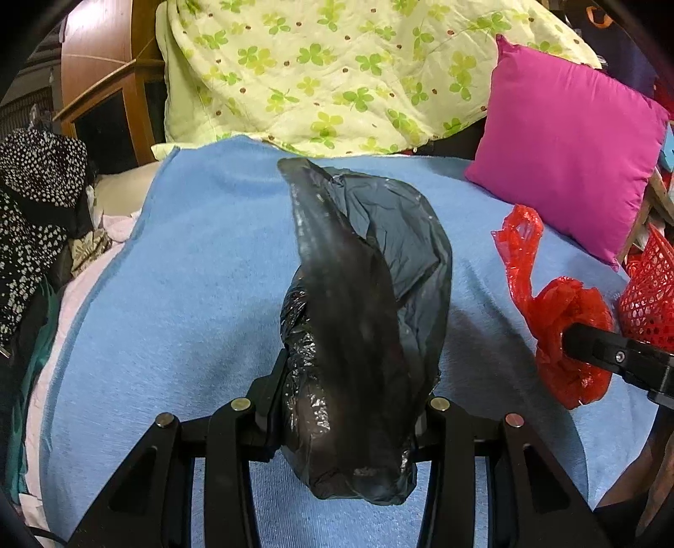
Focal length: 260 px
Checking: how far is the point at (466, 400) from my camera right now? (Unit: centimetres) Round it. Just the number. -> 16
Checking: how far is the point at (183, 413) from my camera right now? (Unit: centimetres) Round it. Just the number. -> 16
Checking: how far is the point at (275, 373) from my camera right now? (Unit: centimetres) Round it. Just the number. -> 9
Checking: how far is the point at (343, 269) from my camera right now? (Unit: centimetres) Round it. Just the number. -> 7
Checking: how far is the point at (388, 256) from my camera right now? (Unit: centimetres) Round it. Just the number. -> 8
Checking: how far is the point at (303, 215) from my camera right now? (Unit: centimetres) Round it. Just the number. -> 7
